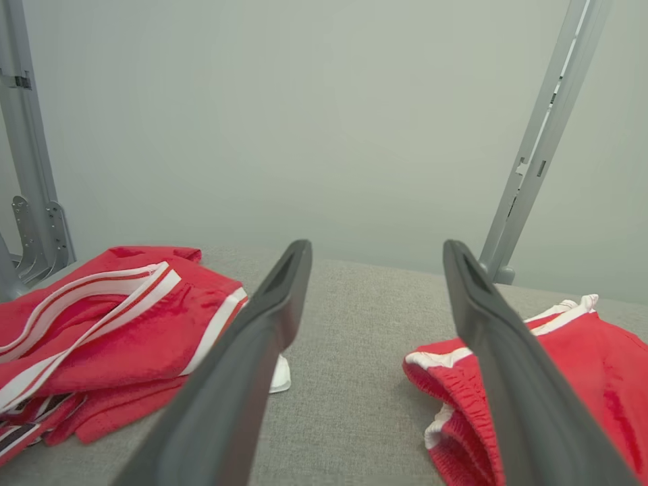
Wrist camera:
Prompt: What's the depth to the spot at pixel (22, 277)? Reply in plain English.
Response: The camera is separated from the spot at pixel (22, 277) by 31.0 in.

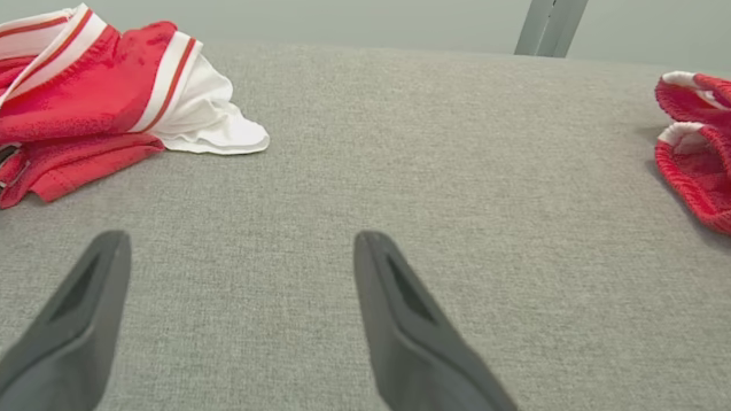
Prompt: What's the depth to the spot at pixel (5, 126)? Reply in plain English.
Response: The camera is separated from the spot at pixel (5, 126) by 9.5 in.

